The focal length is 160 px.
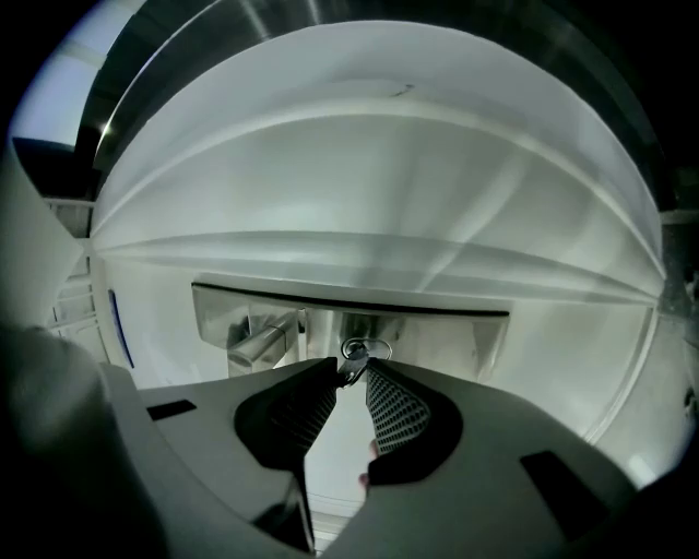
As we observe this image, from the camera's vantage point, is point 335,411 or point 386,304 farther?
point 335,411

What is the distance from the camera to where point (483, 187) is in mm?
68

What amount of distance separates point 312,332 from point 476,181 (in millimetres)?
148

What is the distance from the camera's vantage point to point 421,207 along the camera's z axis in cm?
7.9

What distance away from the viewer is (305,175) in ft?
0.267

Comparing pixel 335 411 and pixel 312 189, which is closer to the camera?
pixel 312 189

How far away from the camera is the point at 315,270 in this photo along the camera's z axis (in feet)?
0.328

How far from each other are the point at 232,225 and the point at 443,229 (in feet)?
0.443

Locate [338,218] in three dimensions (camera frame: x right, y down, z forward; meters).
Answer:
(-0.007, -0.033, 0.088)

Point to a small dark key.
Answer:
[353, 367]

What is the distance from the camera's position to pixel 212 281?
148 mm

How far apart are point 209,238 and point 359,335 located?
14.2cm

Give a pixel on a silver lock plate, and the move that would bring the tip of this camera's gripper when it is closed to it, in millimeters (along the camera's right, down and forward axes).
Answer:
(437,328), offset (74, -15, 9)

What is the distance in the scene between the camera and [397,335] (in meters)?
0.120

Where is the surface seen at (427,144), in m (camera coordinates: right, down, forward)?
(0.040, -0.069, 0.067)

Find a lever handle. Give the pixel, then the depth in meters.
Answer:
(259, 343), 0.102 meters

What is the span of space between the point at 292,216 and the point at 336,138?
5.1 cm

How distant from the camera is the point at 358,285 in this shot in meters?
0.099

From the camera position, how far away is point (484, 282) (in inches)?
3.38

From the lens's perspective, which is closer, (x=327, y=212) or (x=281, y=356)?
(x=327, y=212)
